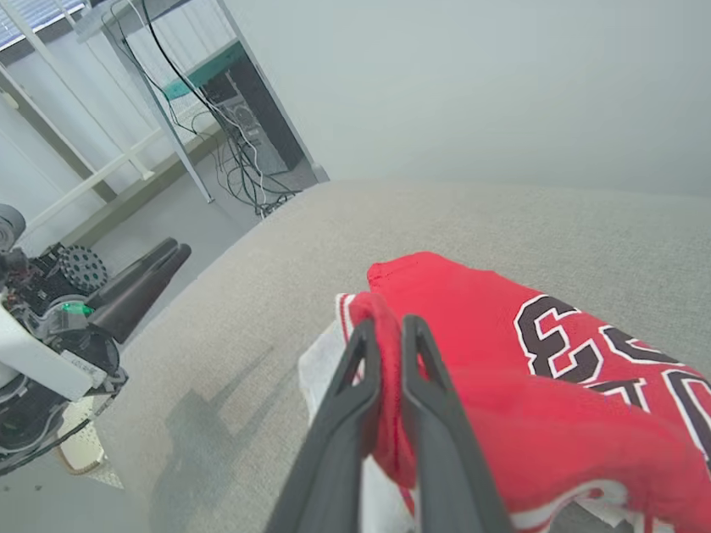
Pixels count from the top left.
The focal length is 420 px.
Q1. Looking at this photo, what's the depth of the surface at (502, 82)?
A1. Estimated at 67.3 centimetres.

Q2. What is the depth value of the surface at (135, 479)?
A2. It's 40.9 centimetres away.

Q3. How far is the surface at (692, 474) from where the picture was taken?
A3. About 13.6 centimetres from the camera.

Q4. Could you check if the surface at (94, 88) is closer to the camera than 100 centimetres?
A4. No.

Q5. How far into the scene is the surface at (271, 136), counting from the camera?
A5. Estimated at 186.8 centimetres.

